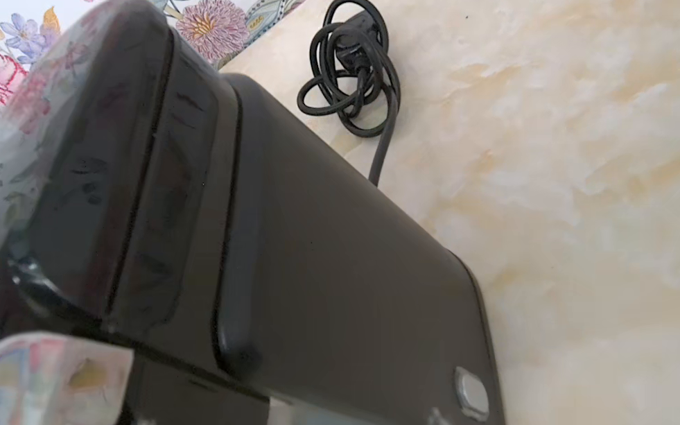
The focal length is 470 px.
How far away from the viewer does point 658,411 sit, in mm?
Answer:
226 millimeters.
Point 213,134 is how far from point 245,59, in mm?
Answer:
428 millimeters.
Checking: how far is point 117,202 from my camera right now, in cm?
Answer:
10.9 centimeters.
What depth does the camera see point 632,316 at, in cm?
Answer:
24.4 centimeters.
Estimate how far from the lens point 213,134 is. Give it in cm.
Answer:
14.5 centimeters.
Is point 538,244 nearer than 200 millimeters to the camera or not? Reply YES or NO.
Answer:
NO.
